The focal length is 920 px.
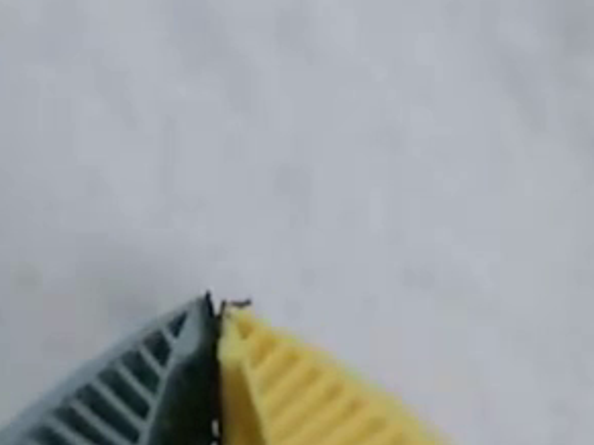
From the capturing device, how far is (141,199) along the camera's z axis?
0.611 feet

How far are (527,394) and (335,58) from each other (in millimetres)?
73

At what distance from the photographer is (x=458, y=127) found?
175mm

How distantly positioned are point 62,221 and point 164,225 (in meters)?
0.023

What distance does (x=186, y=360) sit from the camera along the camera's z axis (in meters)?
0.117

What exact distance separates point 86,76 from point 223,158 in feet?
0.123

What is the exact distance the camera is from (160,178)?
7.33 inches

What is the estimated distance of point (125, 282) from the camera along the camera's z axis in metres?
0.183

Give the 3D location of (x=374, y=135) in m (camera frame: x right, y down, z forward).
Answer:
(0.015, -0.017, 0.178)

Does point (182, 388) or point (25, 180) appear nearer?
point (182, 388)

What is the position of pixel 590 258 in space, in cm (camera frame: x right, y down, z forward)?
(5.1, 0.6, 16.4)

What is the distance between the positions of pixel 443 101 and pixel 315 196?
0.031m

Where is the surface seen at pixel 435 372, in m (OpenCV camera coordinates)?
(0.024, 0.026, 0.165)

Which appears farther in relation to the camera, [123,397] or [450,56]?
[450,56]

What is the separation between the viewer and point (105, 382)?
113 millimetres

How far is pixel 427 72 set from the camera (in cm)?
17.8

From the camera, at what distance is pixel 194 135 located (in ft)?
0.613

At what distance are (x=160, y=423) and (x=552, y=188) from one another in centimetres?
9.2

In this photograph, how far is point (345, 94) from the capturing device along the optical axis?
0.181 meters

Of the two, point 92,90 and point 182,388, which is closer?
point 182,388

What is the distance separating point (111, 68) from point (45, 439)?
10.9cm
